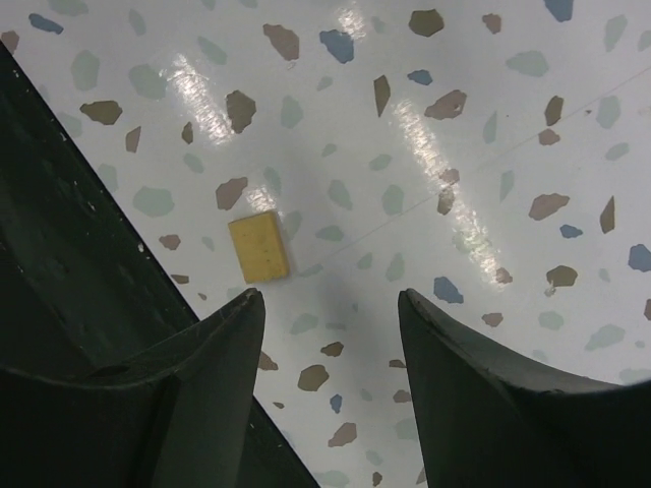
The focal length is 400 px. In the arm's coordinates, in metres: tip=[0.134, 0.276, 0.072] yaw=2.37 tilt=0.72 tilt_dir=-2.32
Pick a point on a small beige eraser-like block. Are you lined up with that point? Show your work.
Small beige eraser-like block: pixel (254, 234)
Going straight down, the gripper lands at: (333, 265)
Offset right in the image ≈ -0.038 m
Offset up in the image ≈ 0.019 m
Image right, in the arm's axes = (cos(yaw), sin(yaw)) = (cos(2.37), sin(2.37)) = (-0.717, 0.697)
Image up, in the arm's axes = (-sin(yaw), cos(yaw)) = (-0.697, -0.717)
Move = offset right × image right + offset up × image up = -0.038 × (-0.717, 0.697) + 0.019 × (-0.697, -0.717) = (0.014, -0.040) m
Goal = tip + move = (0.134, 0.276) + (0.014, -0.040) = (0.148, 0.236) m
Distance to move = √(0.014² + (-0.040)²) = 0.042 m
Lined up (within 0.02 m)? 0.042 ≥ 0.02, so no
